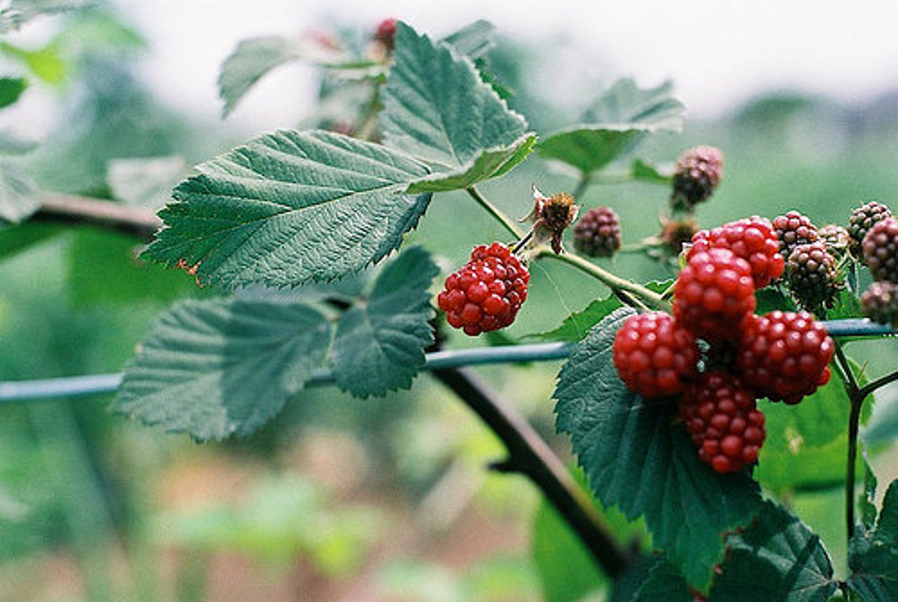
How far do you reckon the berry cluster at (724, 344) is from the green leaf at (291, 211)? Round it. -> 12 cm.
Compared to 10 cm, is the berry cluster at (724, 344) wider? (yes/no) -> No.
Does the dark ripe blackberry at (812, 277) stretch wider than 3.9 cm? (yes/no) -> No.
